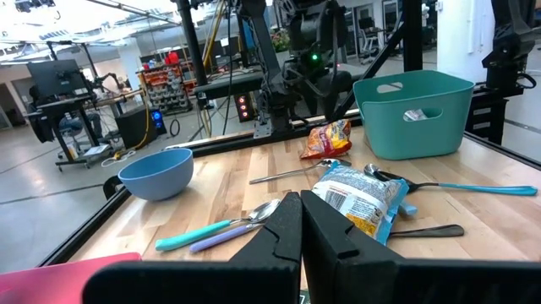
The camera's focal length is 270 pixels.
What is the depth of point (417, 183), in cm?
42.9
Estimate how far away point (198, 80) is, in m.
1.179
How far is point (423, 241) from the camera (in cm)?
31.4
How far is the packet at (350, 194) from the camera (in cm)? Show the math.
Actual size ~ 10.1 cm
Edges: (319, 181), (395, 213)
Size in the image = sqrt((395 - 319)**2 + (213 - 181)**2) = 82 px
Depth = focal length * actual size / size in the image = 270 * 10.1 / 82 = 33.3 cm
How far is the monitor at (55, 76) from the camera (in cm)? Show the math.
Actual size ~ 36.3 cm
Edges: (54, 61), (58, 93)
Size in the image = sqrt((58 - 54)**2 + (93 - 61)**2) = 32 px
Depth = focal length * actual size / size in the image = 270 * 36.3 / 32 = 306.3 cm
